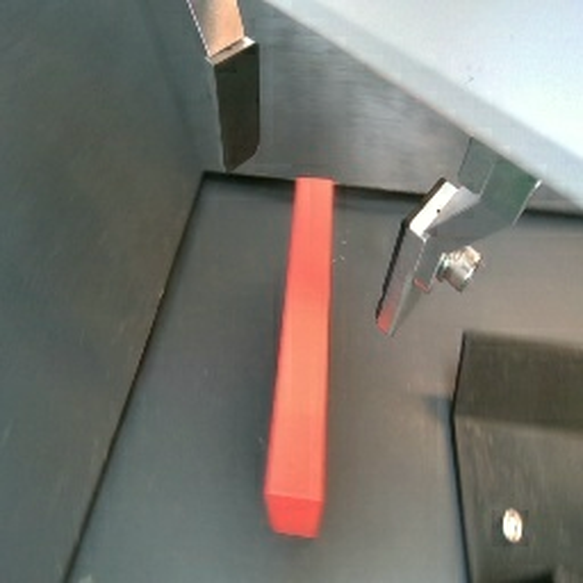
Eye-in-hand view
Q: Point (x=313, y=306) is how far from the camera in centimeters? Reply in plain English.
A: The depth of point (x=313, y=306) is 19.0 centimeters.
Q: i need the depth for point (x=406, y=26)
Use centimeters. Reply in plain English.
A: In this image, the depth of point (x=406, y=26) is roughly 6.9 centimeters.
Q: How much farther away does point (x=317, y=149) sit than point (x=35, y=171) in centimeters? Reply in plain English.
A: The depth of point (x=317, y=149) exceeds that of point (x=35, y=171) by 9.6 centimeters.
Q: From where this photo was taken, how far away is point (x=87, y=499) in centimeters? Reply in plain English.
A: In this image, the depth of point (x=87, y=499) is roughly 19.8 centimeters.
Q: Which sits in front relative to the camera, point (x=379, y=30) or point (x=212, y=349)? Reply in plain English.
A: In the depth comparison of point (x=379, y=30) and point (x=212, y=349), the closer one is point (x=379, y=30).
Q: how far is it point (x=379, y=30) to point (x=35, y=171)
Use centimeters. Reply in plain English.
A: Point (x=379, y=30) and point (x=35, y=171) sit about 22.3 centimeters from each other.
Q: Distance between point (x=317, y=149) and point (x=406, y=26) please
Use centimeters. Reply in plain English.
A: distance from point (x=317, y=149) to point (x=406, y=26) is roughly 24.9 centimeters
